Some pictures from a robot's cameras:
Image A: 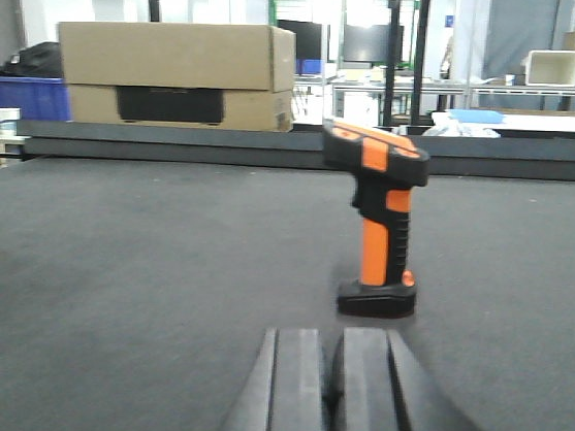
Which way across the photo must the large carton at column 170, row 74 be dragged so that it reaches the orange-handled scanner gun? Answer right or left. right
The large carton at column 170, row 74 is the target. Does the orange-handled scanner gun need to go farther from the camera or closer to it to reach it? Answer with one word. farther
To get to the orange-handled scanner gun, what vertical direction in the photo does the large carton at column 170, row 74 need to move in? down
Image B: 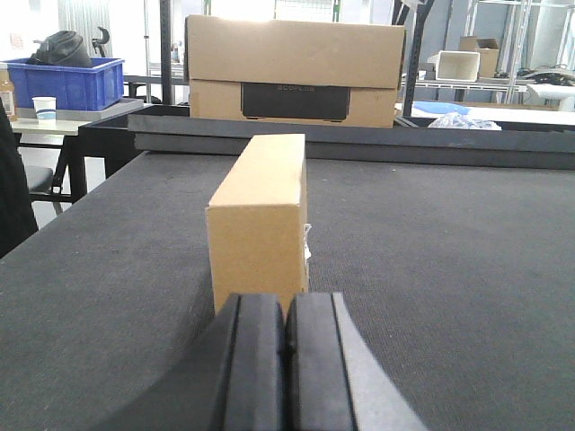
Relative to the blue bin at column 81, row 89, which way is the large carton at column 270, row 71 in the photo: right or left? right
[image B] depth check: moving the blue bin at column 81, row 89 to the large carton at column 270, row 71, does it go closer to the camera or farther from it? closer
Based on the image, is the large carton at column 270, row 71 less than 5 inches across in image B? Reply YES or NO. NO
